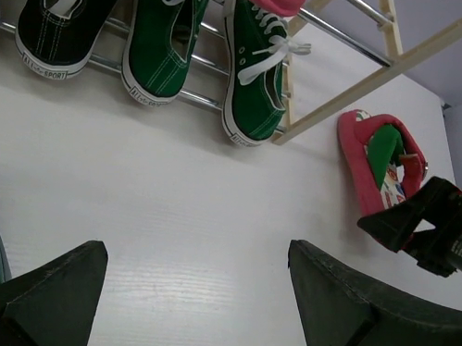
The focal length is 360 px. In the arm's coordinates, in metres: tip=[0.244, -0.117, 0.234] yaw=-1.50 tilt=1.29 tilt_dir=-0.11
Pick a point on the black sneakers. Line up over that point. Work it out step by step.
Black sneakers: at (50, 31)
Spot straight below the gripper: (79, 298)
Error right in the picture ≈ -0.065 m
Error up in the picture ≈ 0.197 m
Picture right, in the arm's axes = (cos(yaw), sin(yaw)) = (cos(-1.50), sin(-1.50)) = (0.071, -0.997)
Picture up, in the arm's axes = (-sin(yaw), cos(yaw)) = (0.997, 0.071)
Move = error right × picture right + error up × picture up = -0.065 × (0.071, -0.997) + 0.197 × (0.997, 0.071) = (0.192, 0.079) m
New position = tip + move = (0.244, -0.117) + (0.192, 0.079) = (0.436, -0.038) m
Distance to move = √(0.192² + 0.079²) = 0.208 m
Lined up to begin with (within 0.02 m)? 0.208 ≥ 0.02, so no
